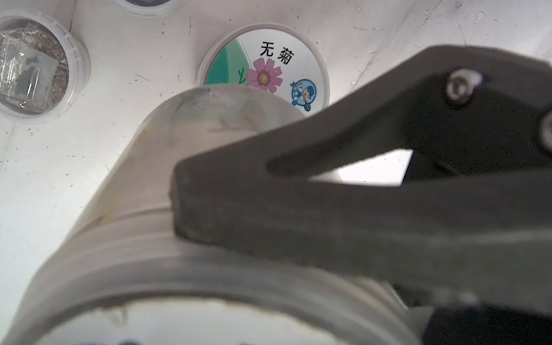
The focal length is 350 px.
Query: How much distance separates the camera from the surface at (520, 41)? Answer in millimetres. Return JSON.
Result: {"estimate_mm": 351}
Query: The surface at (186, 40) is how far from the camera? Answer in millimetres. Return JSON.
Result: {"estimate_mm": 277}
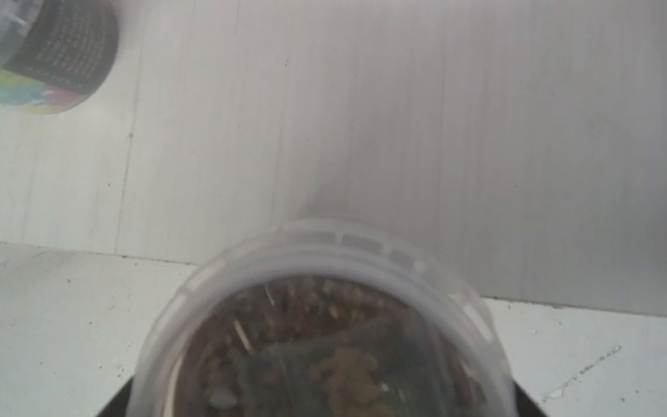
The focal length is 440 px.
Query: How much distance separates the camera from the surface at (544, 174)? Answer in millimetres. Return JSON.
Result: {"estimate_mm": 156}
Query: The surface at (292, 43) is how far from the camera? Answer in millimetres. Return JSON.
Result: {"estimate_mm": 157}
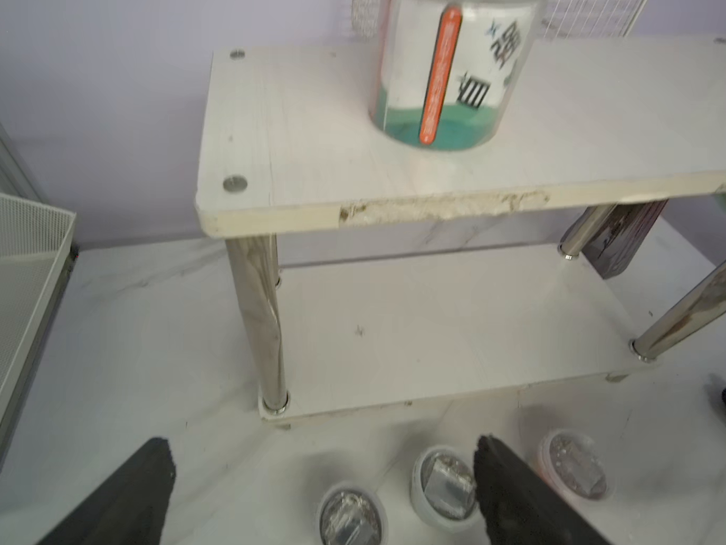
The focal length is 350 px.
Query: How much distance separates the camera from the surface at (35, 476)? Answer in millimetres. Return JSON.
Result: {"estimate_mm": 373}
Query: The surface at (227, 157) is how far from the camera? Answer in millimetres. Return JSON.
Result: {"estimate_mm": 188}
